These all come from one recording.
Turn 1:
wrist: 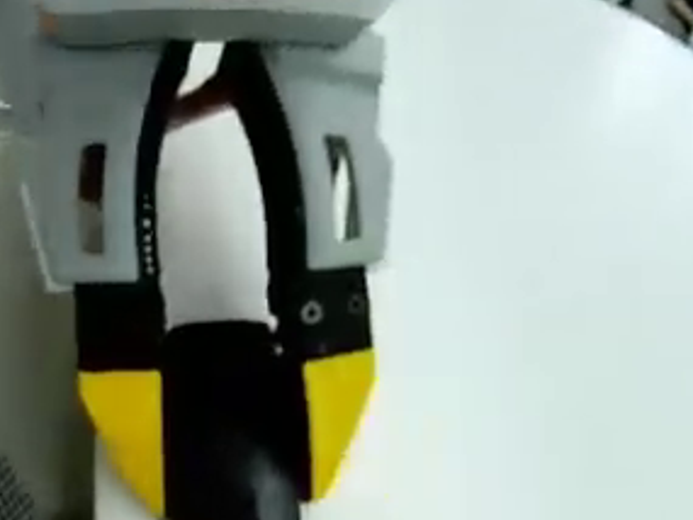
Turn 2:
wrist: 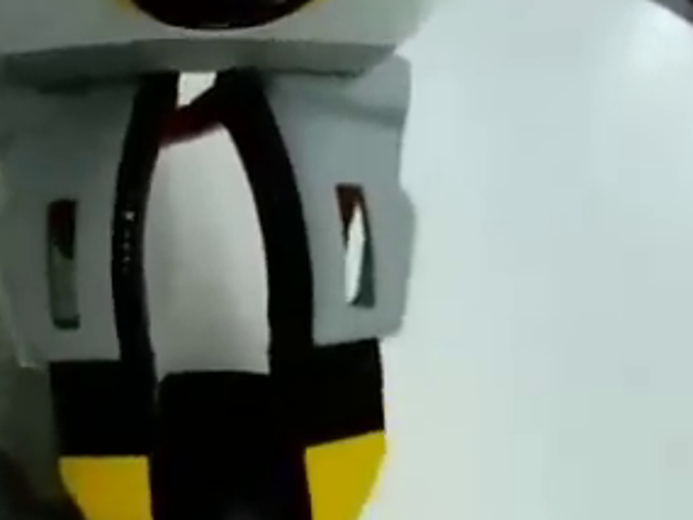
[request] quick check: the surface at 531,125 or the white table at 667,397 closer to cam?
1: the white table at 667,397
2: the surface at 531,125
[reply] 1
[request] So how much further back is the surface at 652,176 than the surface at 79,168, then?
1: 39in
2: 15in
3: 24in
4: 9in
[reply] 4
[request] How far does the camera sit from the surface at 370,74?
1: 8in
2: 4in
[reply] 2
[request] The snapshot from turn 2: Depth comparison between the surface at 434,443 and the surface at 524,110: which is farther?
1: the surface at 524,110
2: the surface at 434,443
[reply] 1
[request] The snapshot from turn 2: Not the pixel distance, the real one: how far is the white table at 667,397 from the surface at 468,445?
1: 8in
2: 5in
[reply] 2
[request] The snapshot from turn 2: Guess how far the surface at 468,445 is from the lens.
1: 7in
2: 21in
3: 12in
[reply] 1
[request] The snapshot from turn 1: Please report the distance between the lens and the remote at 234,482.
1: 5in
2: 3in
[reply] 1
